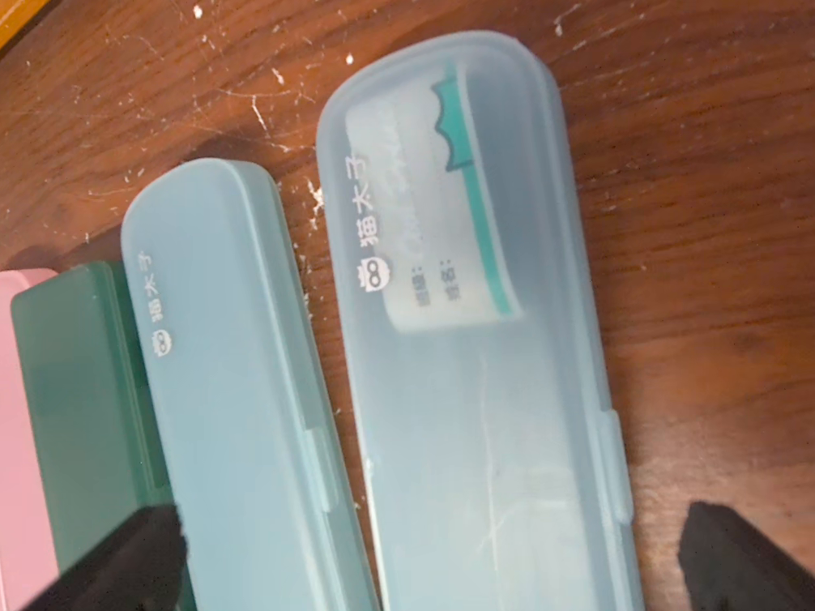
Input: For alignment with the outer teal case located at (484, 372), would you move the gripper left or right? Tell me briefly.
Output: It's right for the outer teal case located at (484, 372).
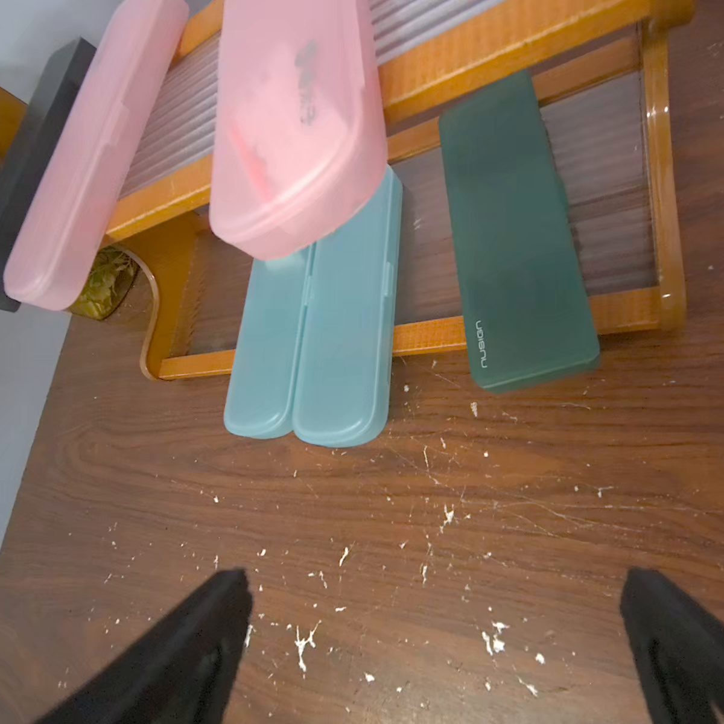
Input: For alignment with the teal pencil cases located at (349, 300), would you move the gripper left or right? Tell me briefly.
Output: It's left for the teal pencil cases located at (349, 300).
